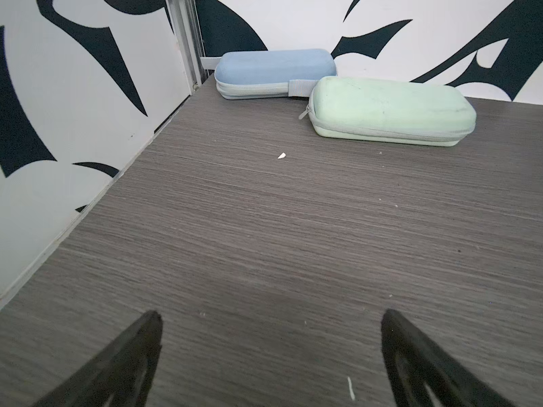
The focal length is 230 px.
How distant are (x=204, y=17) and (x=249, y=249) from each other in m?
0.39

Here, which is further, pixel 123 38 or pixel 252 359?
pixel 123 38

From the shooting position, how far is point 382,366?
14.2cm

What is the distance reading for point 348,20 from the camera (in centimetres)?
34.6

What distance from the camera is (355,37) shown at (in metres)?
0.36

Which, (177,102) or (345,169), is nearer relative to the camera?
(345,169)

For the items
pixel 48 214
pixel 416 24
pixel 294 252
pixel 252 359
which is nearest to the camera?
pixel 252 359

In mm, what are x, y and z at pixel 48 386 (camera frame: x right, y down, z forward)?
(-133, 101, 130)

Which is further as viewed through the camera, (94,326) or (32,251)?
(32,251)

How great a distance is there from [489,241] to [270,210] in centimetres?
18.4

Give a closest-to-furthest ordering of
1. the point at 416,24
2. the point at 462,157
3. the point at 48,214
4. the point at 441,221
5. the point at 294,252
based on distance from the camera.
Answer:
the point at 294,252 < the point at 441,221 < the point at 48,214 < the point at 462,157 < the point at 416,24

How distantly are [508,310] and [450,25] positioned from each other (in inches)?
14.36

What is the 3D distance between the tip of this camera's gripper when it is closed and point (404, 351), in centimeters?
5.3

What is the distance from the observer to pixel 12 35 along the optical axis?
0.18 meters

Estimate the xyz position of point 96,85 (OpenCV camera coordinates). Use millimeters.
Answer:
(-211, -133, 260)

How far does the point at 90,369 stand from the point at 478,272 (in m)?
0.24

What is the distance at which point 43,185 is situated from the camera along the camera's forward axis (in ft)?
0.74

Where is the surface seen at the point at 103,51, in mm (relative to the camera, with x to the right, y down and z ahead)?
(-203, -172, 261)

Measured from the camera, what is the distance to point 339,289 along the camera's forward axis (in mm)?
170

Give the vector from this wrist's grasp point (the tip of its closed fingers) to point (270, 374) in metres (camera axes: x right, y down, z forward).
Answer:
(0.004, 0.046, 0.040)

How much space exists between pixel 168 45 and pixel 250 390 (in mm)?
433

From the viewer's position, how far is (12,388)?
12.9 cm

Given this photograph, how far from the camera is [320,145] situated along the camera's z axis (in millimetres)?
275

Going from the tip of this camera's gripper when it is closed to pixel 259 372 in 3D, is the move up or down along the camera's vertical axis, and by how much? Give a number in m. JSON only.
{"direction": "down", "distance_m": 0.046}

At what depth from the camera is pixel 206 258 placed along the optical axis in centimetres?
18.2

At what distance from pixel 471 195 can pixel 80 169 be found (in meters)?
0.42

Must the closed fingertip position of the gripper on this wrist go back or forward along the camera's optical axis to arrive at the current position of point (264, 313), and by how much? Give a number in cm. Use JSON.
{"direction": "forward", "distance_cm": 6.2}
